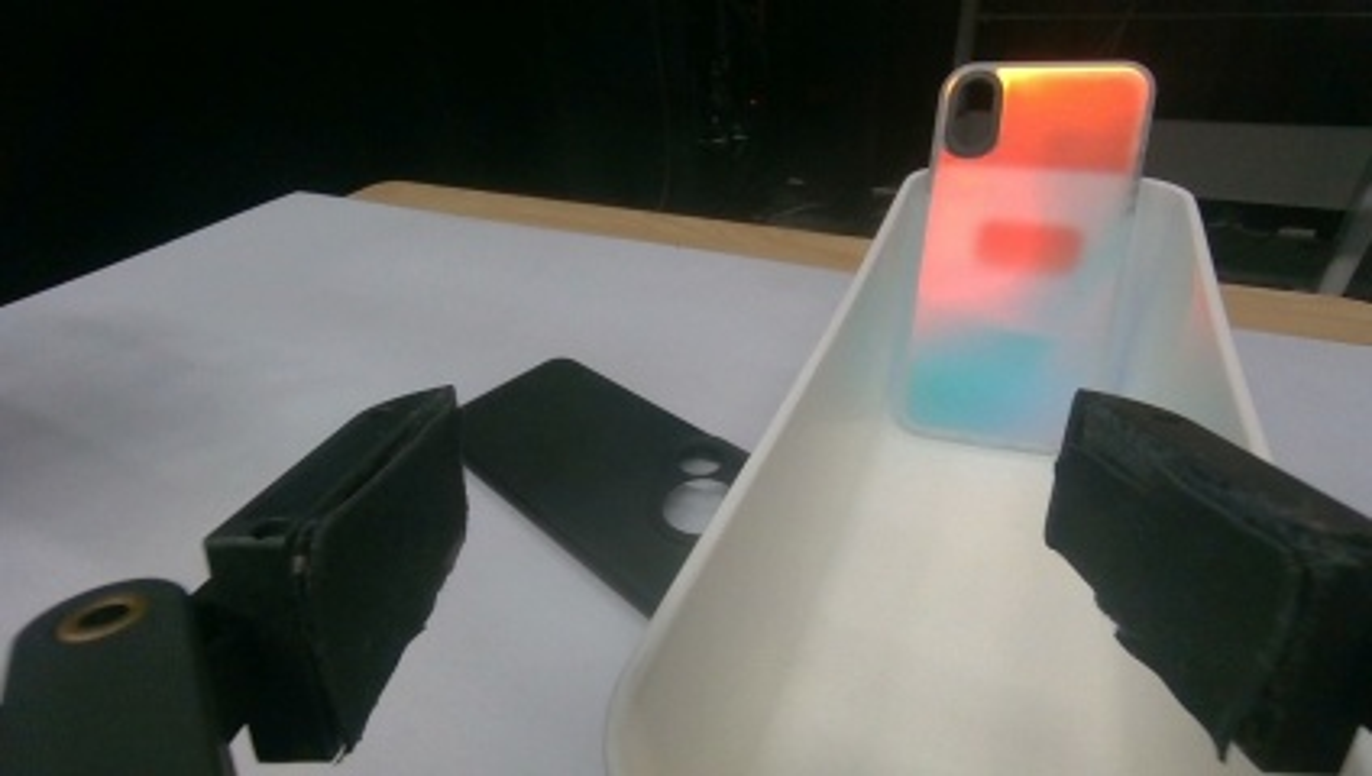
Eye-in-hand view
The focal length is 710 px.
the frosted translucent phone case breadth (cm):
7.3
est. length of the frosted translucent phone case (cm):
14.5
